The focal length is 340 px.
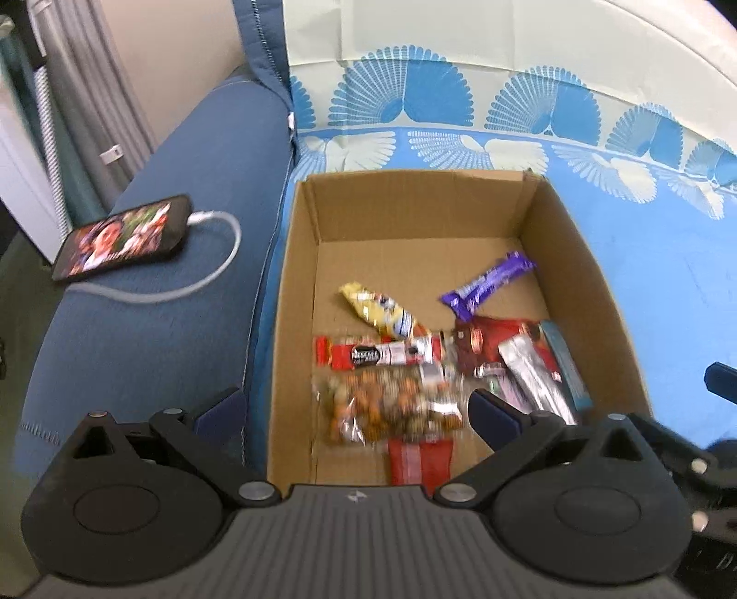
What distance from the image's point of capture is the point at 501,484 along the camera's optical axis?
0.06 metres

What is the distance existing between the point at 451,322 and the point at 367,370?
0.11 metres

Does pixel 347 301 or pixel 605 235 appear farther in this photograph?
pixel 605 235

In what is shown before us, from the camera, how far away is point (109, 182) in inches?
22.91

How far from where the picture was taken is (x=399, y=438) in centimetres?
27.4

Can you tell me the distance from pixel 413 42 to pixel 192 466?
0.64 meters

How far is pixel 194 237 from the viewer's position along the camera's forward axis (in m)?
0.28

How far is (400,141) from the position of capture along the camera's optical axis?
578 mm

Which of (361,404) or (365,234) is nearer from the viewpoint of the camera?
(361,404)

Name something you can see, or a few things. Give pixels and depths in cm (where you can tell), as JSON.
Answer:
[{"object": "white cable", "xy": [215, 272]}, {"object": "red coffee sachet", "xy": [368, 355], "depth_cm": 31.8}, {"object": "red packet", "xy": [419, 460], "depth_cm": 26.1}, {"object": "phone", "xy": [122, 237], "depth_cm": 25.5}, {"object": "light blue bar", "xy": [564, 364], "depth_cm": 29.4}, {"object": "open cardboard box", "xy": [414, 208], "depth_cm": 38.0}]

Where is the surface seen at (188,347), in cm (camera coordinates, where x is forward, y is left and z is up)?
(24.5, 13.5, -3.1)

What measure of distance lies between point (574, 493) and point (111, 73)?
3.360 feet

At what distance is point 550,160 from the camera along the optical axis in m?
0.54

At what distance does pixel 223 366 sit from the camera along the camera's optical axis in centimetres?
27.8

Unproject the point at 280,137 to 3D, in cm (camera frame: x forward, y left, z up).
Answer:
(48.2, 12.4, 26.7)

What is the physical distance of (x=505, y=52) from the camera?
44.4cm

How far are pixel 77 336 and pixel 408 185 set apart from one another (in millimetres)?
356

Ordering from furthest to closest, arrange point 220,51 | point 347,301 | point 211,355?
1. point 220,51
2. point 347,301
3. point 211,355
